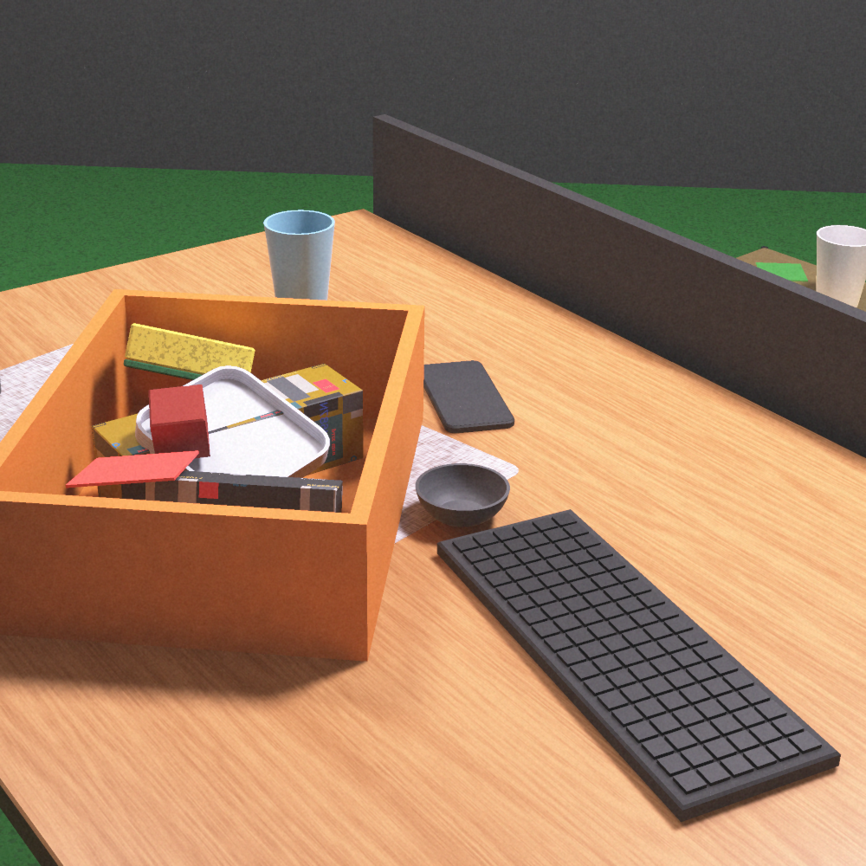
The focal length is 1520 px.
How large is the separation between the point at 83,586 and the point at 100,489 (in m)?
0.212

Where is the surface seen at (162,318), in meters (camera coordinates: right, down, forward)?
(-0.259, -0.110, 1.451)

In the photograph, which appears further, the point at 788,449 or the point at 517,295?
the point at 517,295

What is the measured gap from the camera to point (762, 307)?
151.9 cm

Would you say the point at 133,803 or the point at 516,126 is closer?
the point at 133,803

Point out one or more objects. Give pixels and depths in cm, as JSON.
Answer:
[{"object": "bowl", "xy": [462, 494], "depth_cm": 134.5}, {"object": "keyboard", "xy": [637, 665], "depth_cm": 111.0}]

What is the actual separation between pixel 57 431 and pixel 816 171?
401.2 centimetres

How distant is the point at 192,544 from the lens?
1.103 metres

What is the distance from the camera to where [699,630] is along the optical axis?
1.155 meters

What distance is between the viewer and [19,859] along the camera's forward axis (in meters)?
2.203

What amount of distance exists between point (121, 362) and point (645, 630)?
0.589 metres

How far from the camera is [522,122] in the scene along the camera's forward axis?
486.4 centimetres

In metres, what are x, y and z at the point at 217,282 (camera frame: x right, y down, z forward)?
(-0.254, -0.177, 1.789)

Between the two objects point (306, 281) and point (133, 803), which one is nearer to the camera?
point (133, 803)

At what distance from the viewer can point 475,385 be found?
153.6 centimetres

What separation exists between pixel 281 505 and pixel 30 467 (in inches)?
8.37

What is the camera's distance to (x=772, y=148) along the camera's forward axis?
4.852m

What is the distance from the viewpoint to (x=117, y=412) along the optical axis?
4.736ft
